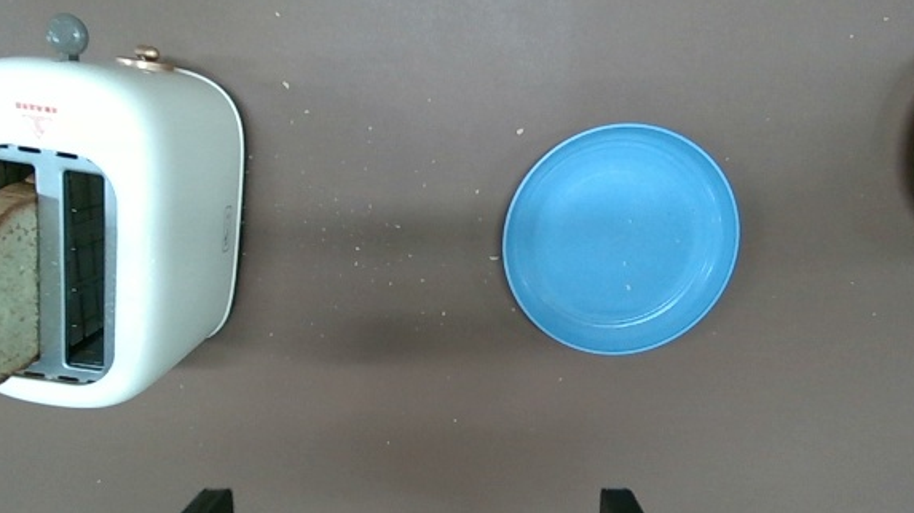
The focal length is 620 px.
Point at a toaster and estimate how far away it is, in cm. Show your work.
Position in the image: (128, 142)
Endpoints: (93, 64), (93, 407)
Span in the image = 407 − 64 = 343 px
True span ≈ 21.8 cm
Distance = focal length × true span ÷ span in the image = 620 × 21.8 ÷ 343 = 39.4 cm
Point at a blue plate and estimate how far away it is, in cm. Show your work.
Position in the image: (621, 236)
Endpoints: (503, 239), (737, 239)
Span in the image = 737 − 503 = 234 px
True span ≈ 19.9 cm
Distance = focal length × true span ÷ span in the image = 620 × 19.9 ÷ 234 = 52.7 cm
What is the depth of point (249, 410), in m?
0.585
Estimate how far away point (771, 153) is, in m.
0.521
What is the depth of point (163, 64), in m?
0.461
